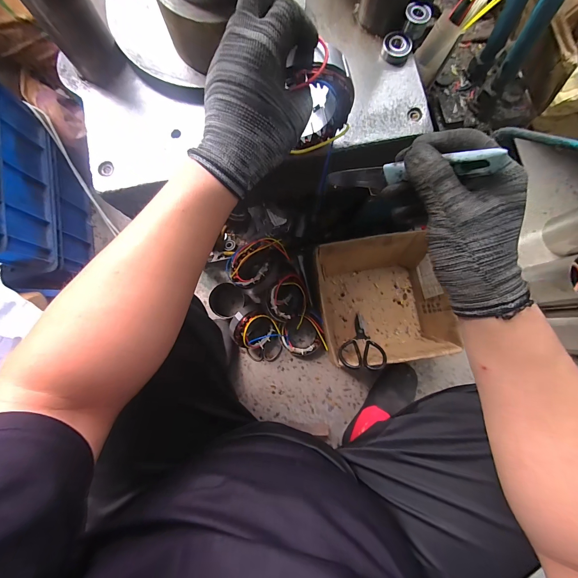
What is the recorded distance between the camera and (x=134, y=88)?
393 millimetres

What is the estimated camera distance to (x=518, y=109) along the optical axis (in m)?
0.50

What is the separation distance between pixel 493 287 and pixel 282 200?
60.8 cm

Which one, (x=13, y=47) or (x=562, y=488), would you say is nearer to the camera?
(x=562, y=488)

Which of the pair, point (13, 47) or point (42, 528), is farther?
point (13, 47)

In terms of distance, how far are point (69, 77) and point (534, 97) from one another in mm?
742

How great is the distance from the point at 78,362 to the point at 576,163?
1.25 metres

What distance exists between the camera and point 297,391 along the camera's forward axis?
0.77 meters

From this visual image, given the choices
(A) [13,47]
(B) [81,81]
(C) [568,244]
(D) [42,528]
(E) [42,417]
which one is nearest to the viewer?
(D) [42,528]

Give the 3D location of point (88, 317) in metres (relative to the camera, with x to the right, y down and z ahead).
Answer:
(-0.159, 0.023, 0.227)

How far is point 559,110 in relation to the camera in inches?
29.04

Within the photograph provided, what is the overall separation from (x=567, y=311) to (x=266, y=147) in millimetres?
838

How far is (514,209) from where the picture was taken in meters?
0.21

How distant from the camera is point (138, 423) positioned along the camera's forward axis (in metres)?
0.35

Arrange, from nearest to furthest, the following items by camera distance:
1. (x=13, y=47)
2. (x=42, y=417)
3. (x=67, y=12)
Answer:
(x=42, y=417), (x=67, y=12), (x=13, y=47)

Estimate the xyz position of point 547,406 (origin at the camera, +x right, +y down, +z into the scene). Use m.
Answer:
(0.199, 0.090, 0.220)

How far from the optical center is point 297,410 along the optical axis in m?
0.77

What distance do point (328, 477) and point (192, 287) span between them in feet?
0.83

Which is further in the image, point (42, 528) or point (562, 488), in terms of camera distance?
point (562, 488)

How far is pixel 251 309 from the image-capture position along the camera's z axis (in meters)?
0.72

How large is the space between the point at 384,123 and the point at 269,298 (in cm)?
42.3

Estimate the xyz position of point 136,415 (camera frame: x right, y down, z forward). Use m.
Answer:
(-0.185, 0.154, 0.348)

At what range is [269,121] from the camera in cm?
23.9
